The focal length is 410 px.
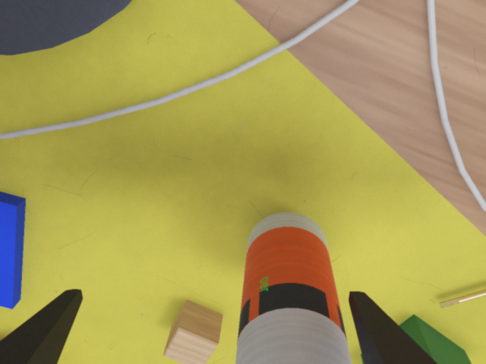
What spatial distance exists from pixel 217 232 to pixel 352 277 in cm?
8.2

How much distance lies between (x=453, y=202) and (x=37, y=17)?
21.5cm

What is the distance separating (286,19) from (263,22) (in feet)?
0.034

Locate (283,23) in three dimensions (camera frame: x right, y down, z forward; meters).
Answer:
(0.018, -0.070, 0.180)

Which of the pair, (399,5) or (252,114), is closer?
(399,5)

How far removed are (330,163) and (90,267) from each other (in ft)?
0.503

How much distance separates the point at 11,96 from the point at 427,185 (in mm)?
213

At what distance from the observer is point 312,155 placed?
0.206 metres

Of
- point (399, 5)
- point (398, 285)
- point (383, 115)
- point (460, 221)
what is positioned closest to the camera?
point (399, 5)

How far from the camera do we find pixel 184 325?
232 millimetres

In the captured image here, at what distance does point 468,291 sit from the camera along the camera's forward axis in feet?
0.768

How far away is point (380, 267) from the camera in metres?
0.231

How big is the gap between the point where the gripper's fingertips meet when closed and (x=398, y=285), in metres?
0.131

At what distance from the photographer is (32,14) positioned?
0.569 feet

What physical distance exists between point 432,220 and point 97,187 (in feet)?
0.590

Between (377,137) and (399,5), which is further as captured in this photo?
(377,137)

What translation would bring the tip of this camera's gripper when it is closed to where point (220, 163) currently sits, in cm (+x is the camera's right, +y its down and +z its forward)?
(-0.1, -5.2, 5.8)

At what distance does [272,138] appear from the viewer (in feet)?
0.666

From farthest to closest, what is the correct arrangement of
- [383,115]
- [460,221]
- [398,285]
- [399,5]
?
1. [398,285]
2. [460,221]
3. [383,115]
4. [399,5]

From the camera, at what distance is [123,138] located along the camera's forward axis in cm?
20.9

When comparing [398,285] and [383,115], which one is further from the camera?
[398,285]

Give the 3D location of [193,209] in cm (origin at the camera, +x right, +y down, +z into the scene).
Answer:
(-2.7, 1.5, 22.3)

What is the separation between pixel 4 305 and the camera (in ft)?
0.822

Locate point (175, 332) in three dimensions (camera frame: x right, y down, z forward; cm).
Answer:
(-3.9, 8.6, 23.3)

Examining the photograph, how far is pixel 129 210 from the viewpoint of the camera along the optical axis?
226 millimetres
